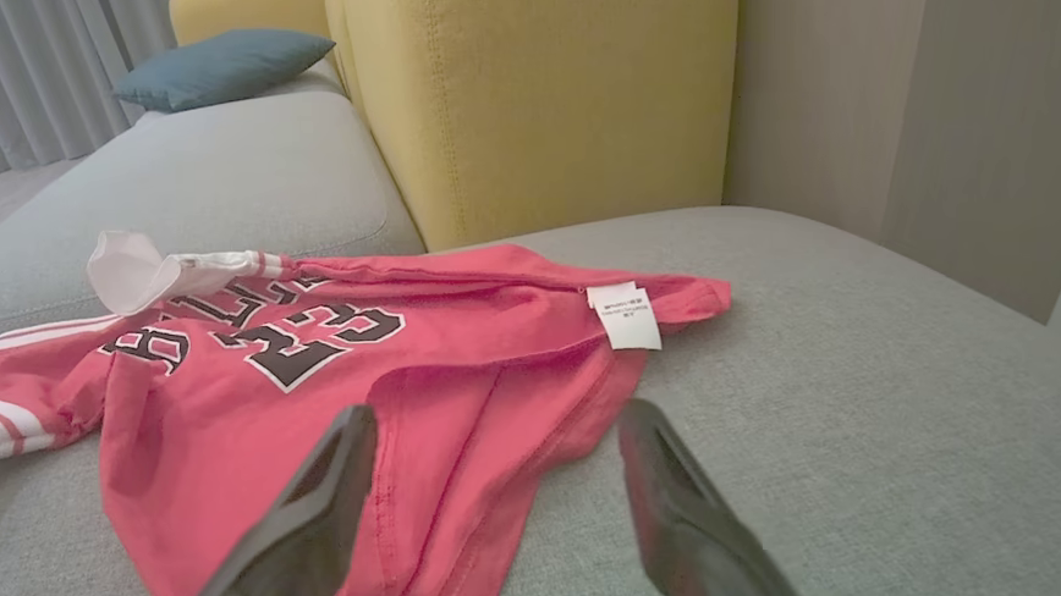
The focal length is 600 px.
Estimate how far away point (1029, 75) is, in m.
0.438
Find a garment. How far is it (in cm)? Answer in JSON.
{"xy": [454, 338], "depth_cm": 30.0}
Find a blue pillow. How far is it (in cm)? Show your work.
Pixel: (230, 66)
Endpoints: (128, 101), (321, 36)
Size in the image = √((321 − 128)² + (101 − 36)²) = 204 px
True size ≈ 55.1 cm
Depth = focal length × true size ÷ size in the image = 600 × 55.1 ÷ 204 = 162.1 cm
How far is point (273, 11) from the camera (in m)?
2.434
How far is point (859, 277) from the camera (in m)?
0.349
